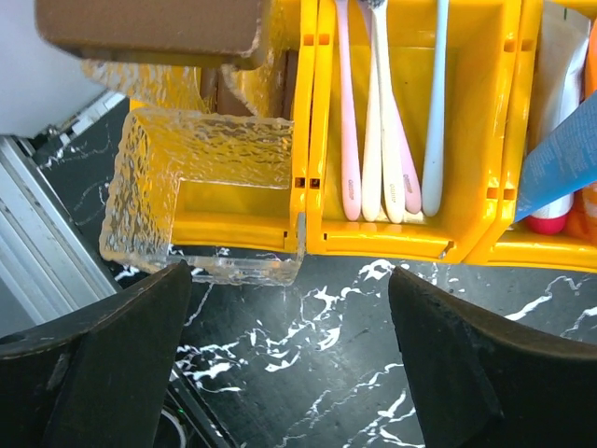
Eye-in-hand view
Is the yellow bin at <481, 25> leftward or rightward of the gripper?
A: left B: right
B: right
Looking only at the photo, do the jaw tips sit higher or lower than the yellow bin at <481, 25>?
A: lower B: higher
A: lower
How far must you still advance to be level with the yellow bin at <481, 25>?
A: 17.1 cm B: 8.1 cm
A: 17.1 cm
